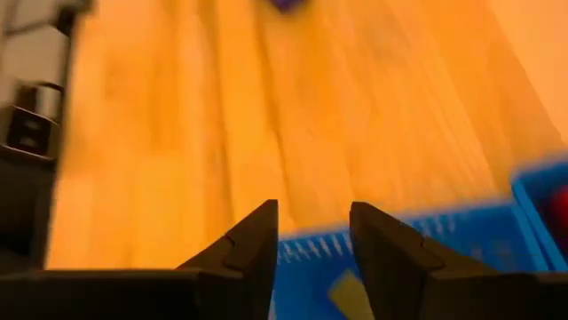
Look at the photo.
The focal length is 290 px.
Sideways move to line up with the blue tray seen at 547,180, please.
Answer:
15.1 cm to the right.
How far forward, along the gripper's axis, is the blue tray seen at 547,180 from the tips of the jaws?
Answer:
6.4 cm or so.
